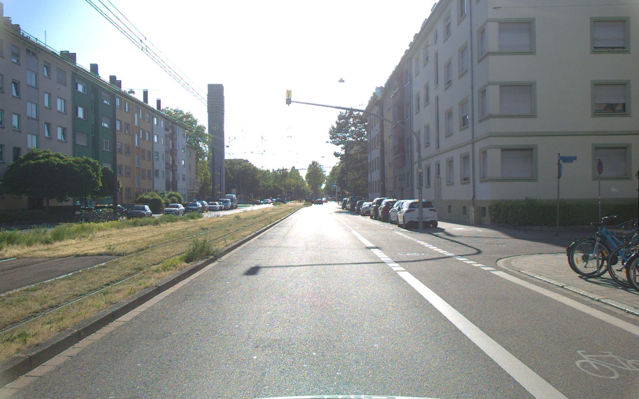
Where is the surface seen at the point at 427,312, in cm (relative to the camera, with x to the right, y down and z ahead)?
(139, 150, 729)

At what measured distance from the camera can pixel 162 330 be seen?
6.49 m

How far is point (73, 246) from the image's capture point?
17326mm

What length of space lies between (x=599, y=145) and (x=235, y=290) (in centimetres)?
2461

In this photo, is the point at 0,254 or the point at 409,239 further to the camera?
the point at 409,239

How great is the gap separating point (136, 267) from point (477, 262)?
25.8 feet

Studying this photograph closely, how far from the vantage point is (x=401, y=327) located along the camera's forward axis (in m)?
6.51

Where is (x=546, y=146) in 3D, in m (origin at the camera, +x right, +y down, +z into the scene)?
(11.42, -2.43, 27.64)

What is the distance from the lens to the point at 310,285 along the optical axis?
9.62m

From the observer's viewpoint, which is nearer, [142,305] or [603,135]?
[142,305]

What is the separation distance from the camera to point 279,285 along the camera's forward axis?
9.76 metres

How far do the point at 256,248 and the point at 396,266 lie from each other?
6.15 m

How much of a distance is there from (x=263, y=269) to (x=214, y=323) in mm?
5181

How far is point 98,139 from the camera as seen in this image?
65.1 metres

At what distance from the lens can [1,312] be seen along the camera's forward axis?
24.2 ft

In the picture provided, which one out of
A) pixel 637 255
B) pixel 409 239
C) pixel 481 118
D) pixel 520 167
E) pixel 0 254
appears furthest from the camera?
pixel 481 118

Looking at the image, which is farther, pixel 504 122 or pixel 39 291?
pixel 504 122

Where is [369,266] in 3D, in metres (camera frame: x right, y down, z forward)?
(1.02, 1.52, 12.15)

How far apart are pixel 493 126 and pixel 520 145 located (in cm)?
165

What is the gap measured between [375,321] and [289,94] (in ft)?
68.2

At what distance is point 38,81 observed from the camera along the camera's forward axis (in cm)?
5074

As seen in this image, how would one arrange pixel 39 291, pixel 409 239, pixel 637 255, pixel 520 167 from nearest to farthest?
pixel 637 255 < pixel 39 291 < pixel 409 239 < pixel 520 167

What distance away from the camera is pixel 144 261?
1318 cm
